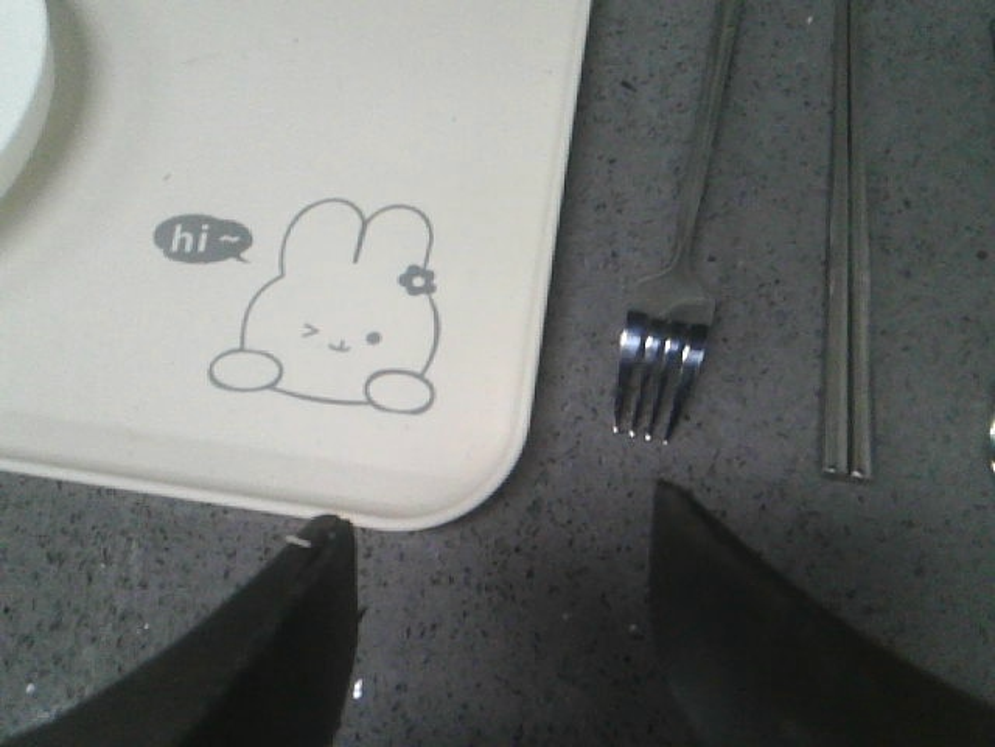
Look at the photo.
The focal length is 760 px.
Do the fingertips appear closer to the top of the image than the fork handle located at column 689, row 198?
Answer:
no
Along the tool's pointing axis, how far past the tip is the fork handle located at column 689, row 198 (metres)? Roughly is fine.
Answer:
0.15 m
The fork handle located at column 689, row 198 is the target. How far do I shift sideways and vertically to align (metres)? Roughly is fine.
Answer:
0.06 m right and 0.03 m up
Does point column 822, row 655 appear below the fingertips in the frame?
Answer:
yes
